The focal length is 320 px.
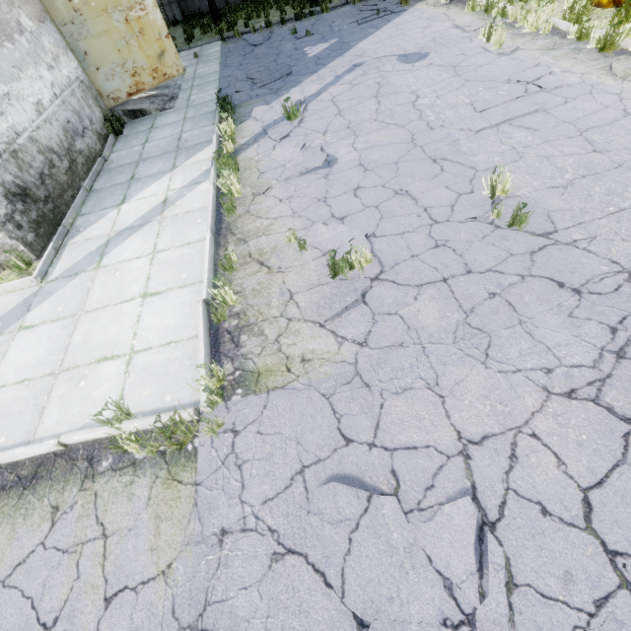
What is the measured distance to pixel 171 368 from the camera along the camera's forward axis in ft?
12.4

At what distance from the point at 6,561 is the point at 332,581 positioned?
2965mm

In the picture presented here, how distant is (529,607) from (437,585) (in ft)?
1.88

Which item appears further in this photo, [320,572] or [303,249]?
[303,249]

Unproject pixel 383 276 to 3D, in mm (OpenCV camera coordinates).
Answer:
(866, -500, 4047)

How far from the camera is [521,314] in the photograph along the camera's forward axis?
11.1 feet

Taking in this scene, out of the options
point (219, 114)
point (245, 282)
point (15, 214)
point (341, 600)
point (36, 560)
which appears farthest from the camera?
point (219, 114)

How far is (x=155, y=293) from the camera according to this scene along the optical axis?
4676mm

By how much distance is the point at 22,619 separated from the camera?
8.36 ft

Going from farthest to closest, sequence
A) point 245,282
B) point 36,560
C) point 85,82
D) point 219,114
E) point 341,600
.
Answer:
point 85,82 > point 219,114 > point 245,282 > point 36,560 > point 341,600

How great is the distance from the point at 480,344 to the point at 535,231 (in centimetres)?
194

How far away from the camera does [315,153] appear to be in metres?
6.16

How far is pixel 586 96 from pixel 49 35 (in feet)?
39.2

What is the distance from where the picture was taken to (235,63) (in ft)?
38.3

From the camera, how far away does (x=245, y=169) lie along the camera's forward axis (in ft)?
21.1

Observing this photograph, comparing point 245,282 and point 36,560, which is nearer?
point 36,560

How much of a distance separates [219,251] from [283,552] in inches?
158

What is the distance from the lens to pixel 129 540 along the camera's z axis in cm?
275

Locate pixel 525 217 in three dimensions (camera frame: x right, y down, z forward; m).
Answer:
(2.61, -1.22, 3.94)

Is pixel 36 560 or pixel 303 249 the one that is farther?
pixel 303 249

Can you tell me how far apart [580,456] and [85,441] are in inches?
185

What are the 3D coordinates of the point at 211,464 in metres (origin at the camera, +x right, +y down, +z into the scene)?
(-0.99, 1.43, 3.01)

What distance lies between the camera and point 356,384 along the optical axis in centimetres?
324
